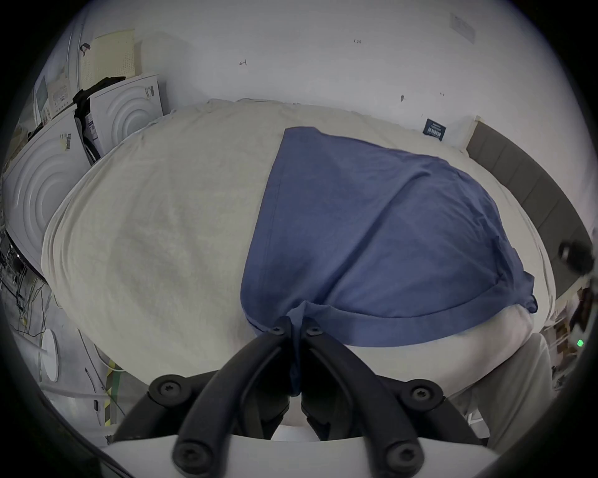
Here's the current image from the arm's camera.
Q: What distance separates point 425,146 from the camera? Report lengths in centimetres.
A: 56 cm
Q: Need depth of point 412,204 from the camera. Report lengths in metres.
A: 0.27 m
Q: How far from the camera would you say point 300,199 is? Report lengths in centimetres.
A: 24 cm
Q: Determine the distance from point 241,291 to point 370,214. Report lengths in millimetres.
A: 193 mm
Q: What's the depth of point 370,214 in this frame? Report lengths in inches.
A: 9 in
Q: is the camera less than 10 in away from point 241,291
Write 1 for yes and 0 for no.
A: 1
